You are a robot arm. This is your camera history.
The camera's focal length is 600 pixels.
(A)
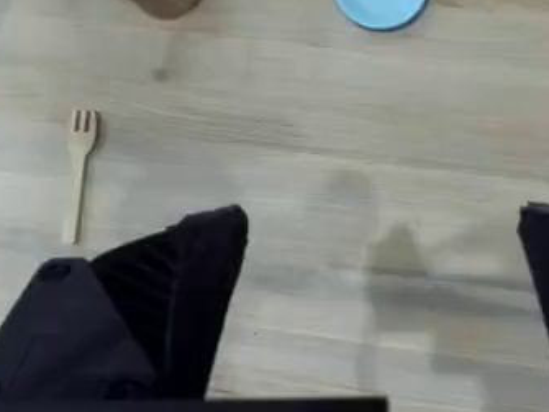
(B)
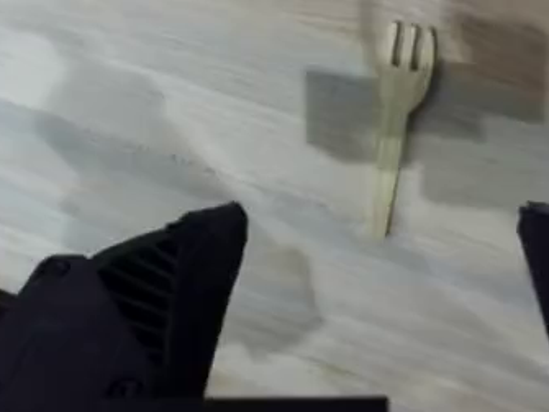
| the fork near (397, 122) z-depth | 27.5 cm |
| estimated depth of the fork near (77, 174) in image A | 54.2 cm |
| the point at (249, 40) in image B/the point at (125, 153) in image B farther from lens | the point at (125, 153) in image B |
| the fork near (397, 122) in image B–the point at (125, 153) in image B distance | 16.0 cm |
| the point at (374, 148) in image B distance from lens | 29.0 cm |
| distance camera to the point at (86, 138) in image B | 35.9 cm |
